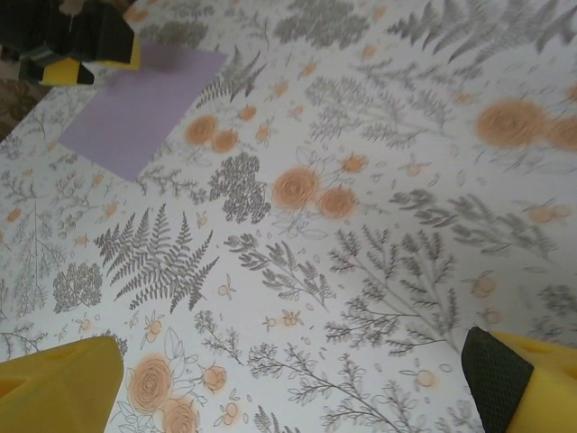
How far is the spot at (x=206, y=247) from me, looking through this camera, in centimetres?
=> approx. 31.2 centimetres
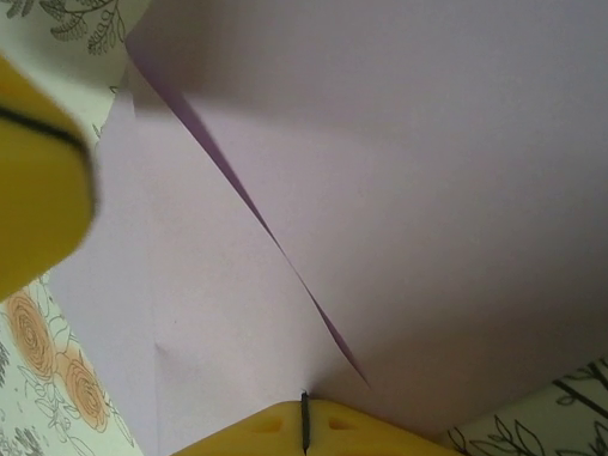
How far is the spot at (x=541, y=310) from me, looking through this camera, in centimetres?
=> approx. 6.2 centimetres
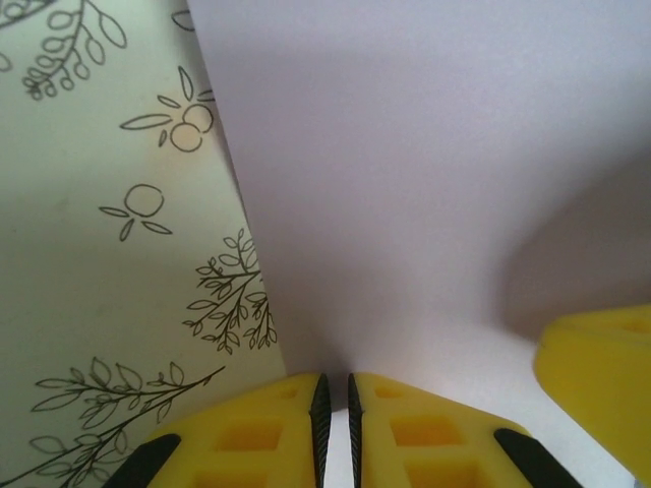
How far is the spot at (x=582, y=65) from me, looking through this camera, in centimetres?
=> approx. 8.8 centimetres
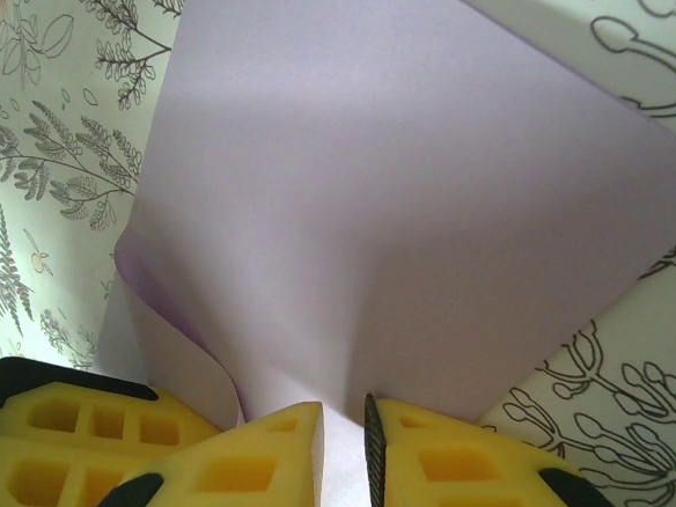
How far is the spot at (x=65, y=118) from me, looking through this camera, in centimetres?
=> approx. 13.4 centimetres
